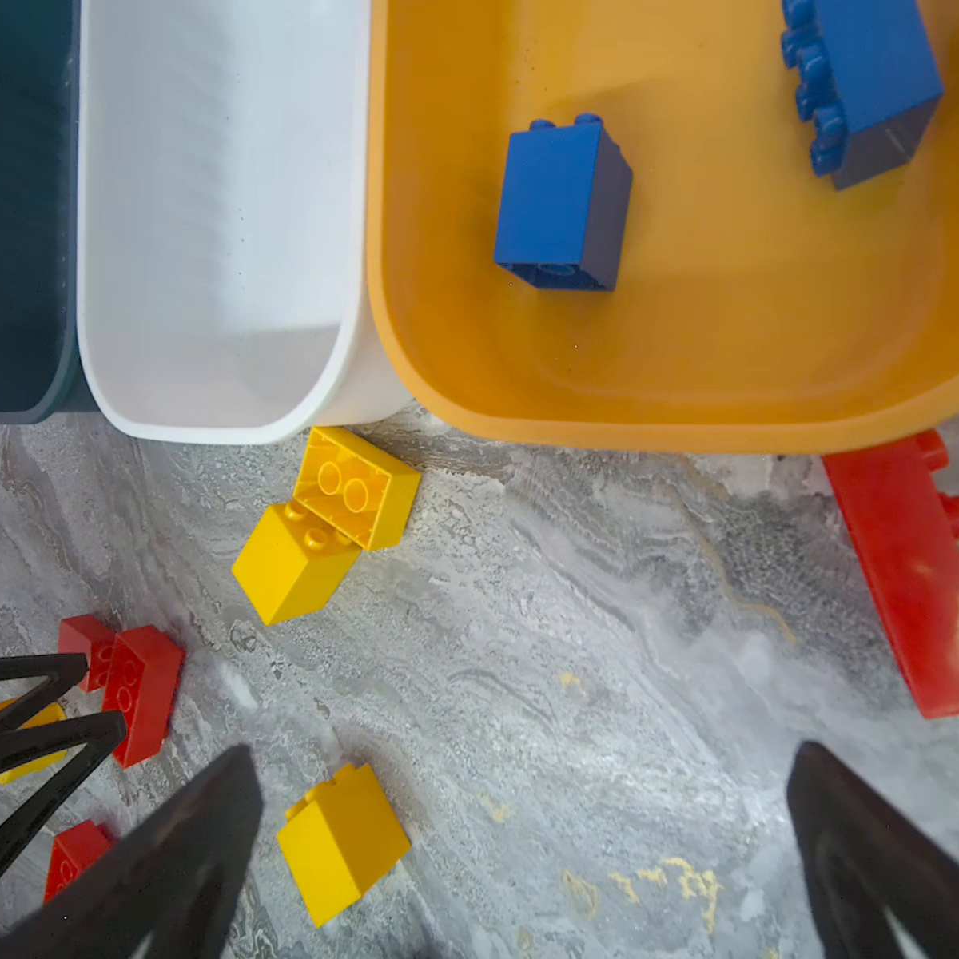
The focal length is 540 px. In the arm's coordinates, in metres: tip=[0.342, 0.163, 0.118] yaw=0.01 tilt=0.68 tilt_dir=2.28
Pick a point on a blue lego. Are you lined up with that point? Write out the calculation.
Blue lego: at (565, 171)
Where the gripper would land if lowered straight down: (653, 631)
Offset right in the image ≈ -0.015 m
Offset up in the image ≈ 0.136 m
Image right, in the arm's axes = (cos(yaw), sin(yaw)) = (cos(0.01), sin(0.01)) = (1.000, 0.010)
Image up, in the arm's axes = (-sin(yaw), cos(yaw)) = (-0.010, 1.000)
Move = offset right × image right + offset up × image up = -0.015 × (1.000, 0.010) + 0.136 × (-0.010, 1.000) = (-0.016, 0.136) m
Goal = tip + move = (0.342, 0.163) + (-0.016, 0.136) = (0.326, 0.299) m
Length of the move = √((-0.016)² + 0.136²) = 0.137 m
Lined up (within 0.02 m)? 0.137 ≥ 0.02, so no
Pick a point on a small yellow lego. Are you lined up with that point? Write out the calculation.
Small yellow lego: at (341, 833)
Where the gripper would land if lowered straight down: (653, 631)
Offset right in the image ≈ -0.123 m
Offset up in the image ≈ -0.084 m
Image right, in the arm's axes = (cos(yaw), sin(yaw)) = (cos(0.01), sin(0.01)) = (1.000, 0.010)
Image up, in the arm's axes = (-sin(yaw), cos(yaw)) = (-0.010, 1.000)
Move = offset right × image right + offset up × image up = -0.123 × (1.000, 0.010) + (-0.084) × (-0.010, 1.000) = (-0.122, -0.085) m
Goal = tip + move = (0.342, 0.163) + (-0.122, -0.085) = (0.220, 0.078) m
Length of the move = √((-0.122)² + (-0.085)²) = 0.149 m
Lined up (within 0.02 m)? 0.149 ≥ 0.02, so no
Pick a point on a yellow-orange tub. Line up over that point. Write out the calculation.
Yellow-orange tub: at (810, 317)
Where the gripper would land if lowered straight down: (653, 631)
Offset right in the image ≈ 0.050 m
Offset up in the image ≈ 0.095 m
Image right, in the arm's axes = (cos(yaw), sin(yaw)) = (cos(0.01), sin(0.01)) = (1.000, 0.010)
Image up, in the arm's axes = (-sin(yaw), cos(yaw)) = (-0.010, 1.000)
Move = offset right × image right + offset up × image up = 0.050 × (1.000, 0.010) + 0.095 × (-0.010, 1.000) = (0.049, 0.096) m
Goal = tip + move = (0.342, 0.163) + (0.049, 0.096) = (0.391, 0.259) m
Length of the move = √(0.049² + 0.096²) = 0.108 m
Lined up before moving (within 0.02 m)? 0.108 ≥ 0.02, so no
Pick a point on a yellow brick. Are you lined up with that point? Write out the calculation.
Yellow brick: at (293, 564)
Where the gripper would land if lowered straight down: (653, 631)
Offset right in the image ≈ -0.141 m
Offset up in the image ≈ 0.018 m
Image right, in the arm's axes = (cos(yaw), sin(yaw)) = (cos(0.01), sin(0.01)) = (1.000, 0.010)
Image up, in the arm's axes = (-sin(yaw), cos(yaw)) = (-0.010, 1.000)
Move = offset right × image right + offset up × image up = -0.141 × (1.000, 0.010) + 0.018 × (-0.010, 1.000) = (-0.141, 0.017) m
Goal = tip + move = (0.342, 0.163) + (-0.141, 0.017) = (0.201, 0.180) m
Length of the move = √((-0.141)² + 0.017²) = 0.142 m
Lined up (within 0.02 m)? 0.142 ≥ 0.02, so no
